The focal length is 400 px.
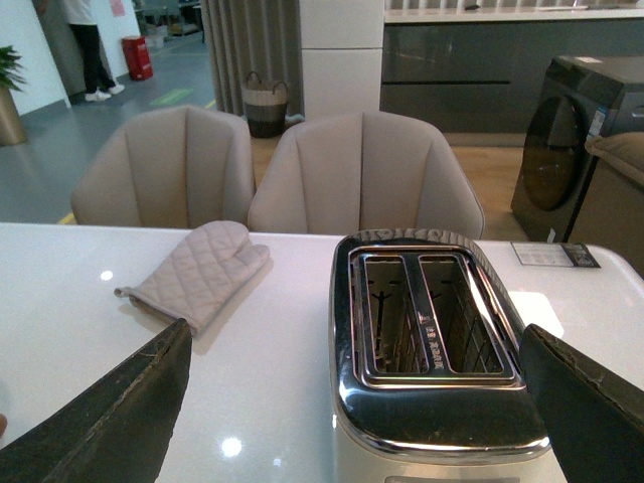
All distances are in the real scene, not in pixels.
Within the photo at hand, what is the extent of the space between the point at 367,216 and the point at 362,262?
55.1cm

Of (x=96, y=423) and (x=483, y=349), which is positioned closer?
(x=96, y=423)

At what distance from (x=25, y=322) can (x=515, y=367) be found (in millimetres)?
659

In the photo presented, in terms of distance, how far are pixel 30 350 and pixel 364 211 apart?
2.190 ft

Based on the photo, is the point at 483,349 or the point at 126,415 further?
the point at 483,349

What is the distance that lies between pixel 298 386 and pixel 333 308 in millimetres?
206

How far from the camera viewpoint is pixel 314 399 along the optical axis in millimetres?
478

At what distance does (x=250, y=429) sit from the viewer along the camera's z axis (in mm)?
447

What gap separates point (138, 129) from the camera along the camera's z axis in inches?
38.35

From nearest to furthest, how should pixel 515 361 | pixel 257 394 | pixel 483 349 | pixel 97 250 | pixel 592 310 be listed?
1. pixel 515 361
2. pixel 483 349
3. pixel 257 394
4. pixel 592 310
5. pixel 97 250

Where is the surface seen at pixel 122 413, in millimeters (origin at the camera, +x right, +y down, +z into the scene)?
(-35, 30, 70)

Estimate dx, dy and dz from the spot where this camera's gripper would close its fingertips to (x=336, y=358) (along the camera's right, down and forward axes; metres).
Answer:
(0.003, 0.059, 0.189)

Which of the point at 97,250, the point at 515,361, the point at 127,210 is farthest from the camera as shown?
the point at 127,210

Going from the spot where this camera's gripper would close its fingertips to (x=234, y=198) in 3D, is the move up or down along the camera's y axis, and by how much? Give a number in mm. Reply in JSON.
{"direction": "up", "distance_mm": 129}

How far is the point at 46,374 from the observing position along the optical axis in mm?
513

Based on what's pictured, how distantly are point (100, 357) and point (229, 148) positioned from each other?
54.8 cm

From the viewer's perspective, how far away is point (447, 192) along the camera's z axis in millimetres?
845

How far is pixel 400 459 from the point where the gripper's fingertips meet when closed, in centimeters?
17.4

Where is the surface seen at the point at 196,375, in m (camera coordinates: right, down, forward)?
(-0.160, 0.166, 0.510)

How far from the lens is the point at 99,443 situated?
0.065 meters

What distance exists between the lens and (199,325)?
0.541 m

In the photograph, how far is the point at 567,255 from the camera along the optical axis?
2.348 ft

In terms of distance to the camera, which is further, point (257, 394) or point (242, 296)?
point (242, 296)

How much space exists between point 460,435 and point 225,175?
81.0cm

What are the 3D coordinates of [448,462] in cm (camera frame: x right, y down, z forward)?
(7.4, 12.7, 23.3)

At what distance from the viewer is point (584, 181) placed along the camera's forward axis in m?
1.650

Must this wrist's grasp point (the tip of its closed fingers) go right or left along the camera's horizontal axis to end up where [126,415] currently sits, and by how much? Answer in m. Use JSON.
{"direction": "left", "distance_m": 0.043}
